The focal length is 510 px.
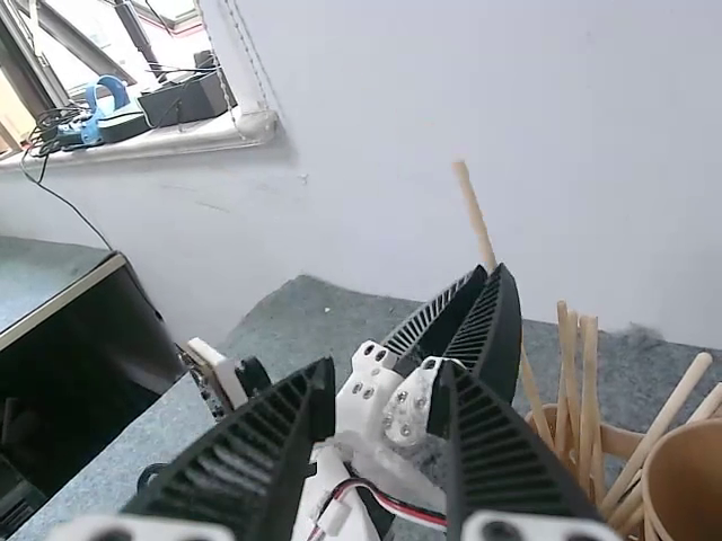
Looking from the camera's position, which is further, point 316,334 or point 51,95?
point 51,95

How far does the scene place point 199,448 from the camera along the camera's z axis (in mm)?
95

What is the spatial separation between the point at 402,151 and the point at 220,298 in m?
0.600

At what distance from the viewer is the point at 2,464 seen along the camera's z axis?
153.6cm

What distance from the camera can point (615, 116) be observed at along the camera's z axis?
391 mm

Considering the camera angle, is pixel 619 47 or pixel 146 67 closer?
pixel 619 47

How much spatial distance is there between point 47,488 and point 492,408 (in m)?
1.721

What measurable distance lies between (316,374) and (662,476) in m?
0.174

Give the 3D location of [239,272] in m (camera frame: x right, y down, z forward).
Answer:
(-0.230, 0.002, 0.881)

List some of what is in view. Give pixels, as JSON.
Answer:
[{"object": "window sill", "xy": [170, 129]}, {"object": "basket", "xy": [609, 437]}]

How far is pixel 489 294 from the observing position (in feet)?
0.667

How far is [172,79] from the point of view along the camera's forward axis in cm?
72.9

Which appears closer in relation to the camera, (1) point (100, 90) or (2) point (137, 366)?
(1) point (100, 90)

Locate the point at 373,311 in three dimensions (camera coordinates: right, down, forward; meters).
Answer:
(0.002, 0.054, 0.679)

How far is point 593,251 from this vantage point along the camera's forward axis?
0.474m

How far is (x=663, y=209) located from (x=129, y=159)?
78.6 cm

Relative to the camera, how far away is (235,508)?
0.264 ft

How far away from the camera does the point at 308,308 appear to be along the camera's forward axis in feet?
2.415
